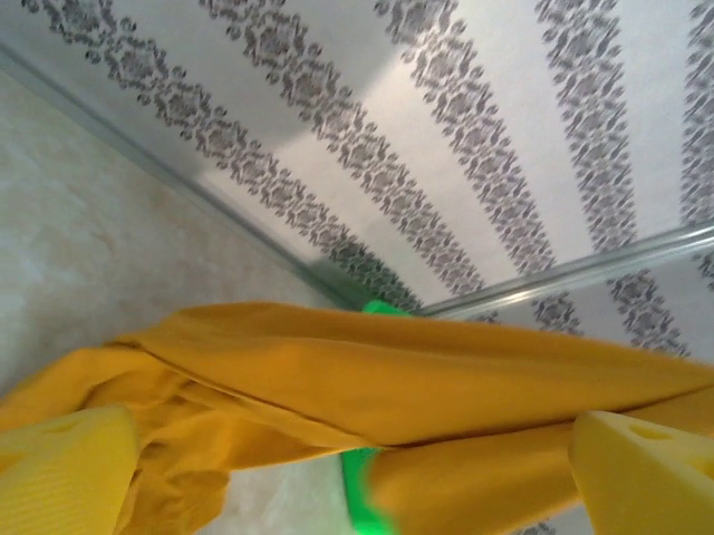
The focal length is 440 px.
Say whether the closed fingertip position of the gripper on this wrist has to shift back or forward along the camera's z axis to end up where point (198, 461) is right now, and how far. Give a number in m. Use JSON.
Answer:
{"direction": "forward", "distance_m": 0.289}

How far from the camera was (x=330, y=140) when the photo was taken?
1.804ft

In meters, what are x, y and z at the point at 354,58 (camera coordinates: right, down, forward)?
(0.005, -0.224, 0.460)

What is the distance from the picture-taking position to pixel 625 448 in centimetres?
7.7

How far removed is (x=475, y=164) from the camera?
599 millimetres

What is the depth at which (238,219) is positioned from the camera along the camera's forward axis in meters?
0.633

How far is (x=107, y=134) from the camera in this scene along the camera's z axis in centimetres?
47.8

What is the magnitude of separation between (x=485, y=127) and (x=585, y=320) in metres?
0.441

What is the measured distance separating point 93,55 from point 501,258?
669 mm

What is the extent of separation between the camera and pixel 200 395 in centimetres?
36.0

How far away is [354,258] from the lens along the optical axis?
0.771 metres

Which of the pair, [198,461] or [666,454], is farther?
[198,461]

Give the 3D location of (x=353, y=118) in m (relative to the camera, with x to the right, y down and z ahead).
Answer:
(0.004, -0.182, 0.524)

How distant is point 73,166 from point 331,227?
1.198ft

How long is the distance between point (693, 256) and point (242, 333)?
2.529 feet

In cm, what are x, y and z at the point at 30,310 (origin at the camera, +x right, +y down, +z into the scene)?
(-25.8, 3.2, 35.1)

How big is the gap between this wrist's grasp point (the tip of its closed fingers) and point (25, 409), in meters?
0.312

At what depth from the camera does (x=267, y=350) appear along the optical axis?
0.310 meters

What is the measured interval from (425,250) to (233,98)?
0.411 m

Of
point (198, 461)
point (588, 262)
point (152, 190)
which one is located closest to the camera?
point (198, 461)

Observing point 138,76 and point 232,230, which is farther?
point 232,230

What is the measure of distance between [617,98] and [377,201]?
0.325 metres

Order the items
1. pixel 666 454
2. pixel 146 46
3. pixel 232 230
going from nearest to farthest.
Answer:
1. pixel 666 454
2. pixel 146 46
3. pixel 232 230

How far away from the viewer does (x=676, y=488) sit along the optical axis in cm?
6.5

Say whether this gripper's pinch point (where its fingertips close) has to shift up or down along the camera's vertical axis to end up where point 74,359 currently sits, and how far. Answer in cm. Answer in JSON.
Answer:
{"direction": "down", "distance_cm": 3.2}

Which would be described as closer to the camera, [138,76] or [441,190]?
[138,76]

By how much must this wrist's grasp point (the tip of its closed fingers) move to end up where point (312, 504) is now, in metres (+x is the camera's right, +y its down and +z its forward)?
(-0.049, 0.272, 0.478)
